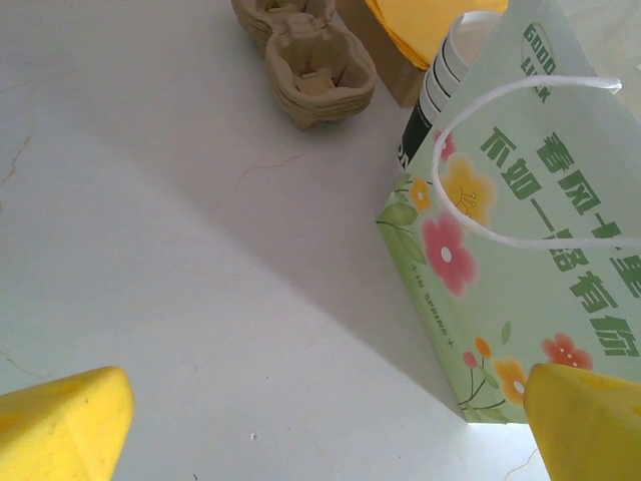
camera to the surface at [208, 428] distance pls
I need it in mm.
roughly 308 millimetres
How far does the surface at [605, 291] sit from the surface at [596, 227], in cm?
roughly 3.3 centimetres
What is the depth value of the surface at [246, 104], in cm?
roughly 44.4 centimetres
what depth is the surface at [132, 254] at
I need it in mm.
roughly 352 millimetres
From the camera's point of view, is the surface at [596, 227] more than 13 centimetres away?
yes
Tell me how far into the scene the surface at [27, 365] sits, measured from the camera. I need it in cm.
roughly 30.2 centimetres
